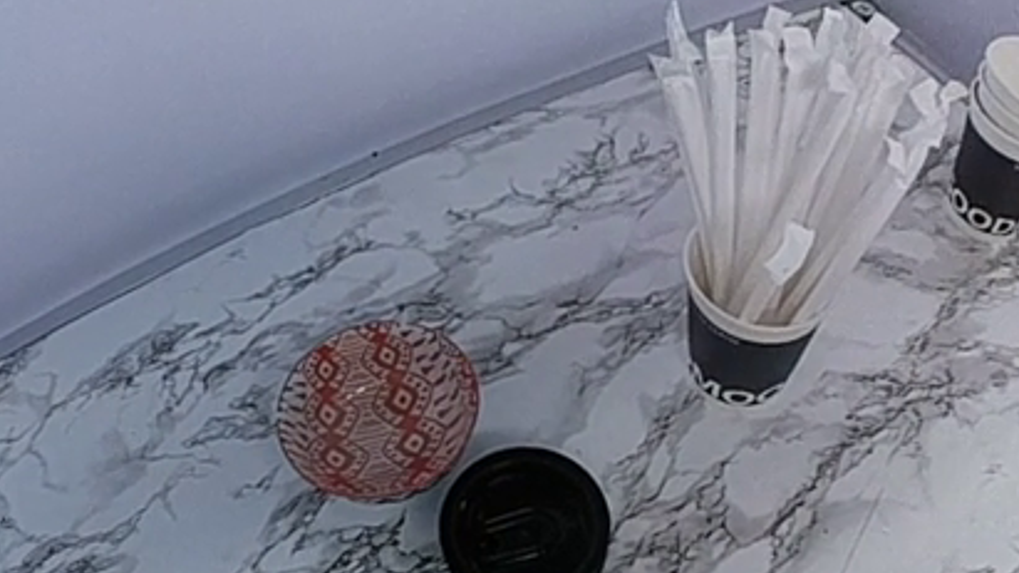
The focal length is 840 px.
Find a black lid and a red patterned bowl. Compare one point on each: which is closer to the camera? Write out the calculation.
Black lid: at (521, 522), depth: about 45.2 cm
Red patterned bowl: at (380, 405), depth: about 52.6 cm
Comparison: 45.2 < 52.6
Closer: black lid
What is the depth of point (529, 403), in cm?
52.6
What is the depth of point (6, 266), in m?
0.597
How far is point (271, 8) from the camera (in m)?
0.535
